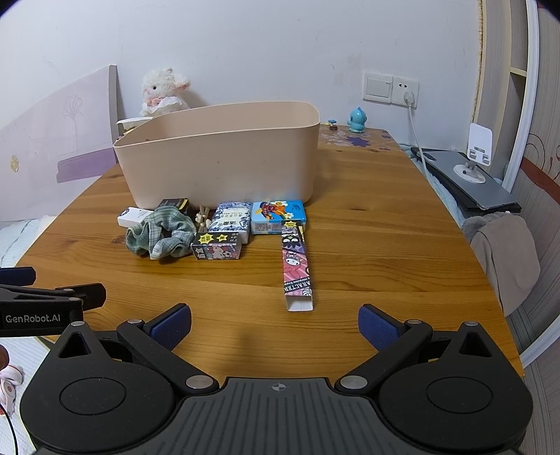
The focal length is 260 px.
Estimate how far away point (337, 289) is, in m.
0.253
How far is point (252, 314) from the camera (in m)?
0.235
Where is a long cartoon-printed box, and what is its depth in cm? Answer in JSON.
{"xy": [298, 293], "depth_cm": 22.3}
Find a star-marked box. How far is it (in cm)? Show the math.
Location: (209, 245)
Edges: (216, 232), (216, 259)
Apparent size = 259 − 232 = 27 px
Actual size ≈ 3.0 cm
Depth = focal length × actual size ÷ apparent size = 260 × 3.0 ÷ 27 = 28.9 cm
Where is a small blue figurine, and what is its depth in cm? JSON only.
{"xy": [356, 122], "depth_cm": 63.7}
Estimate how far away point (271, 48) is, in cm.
58.2
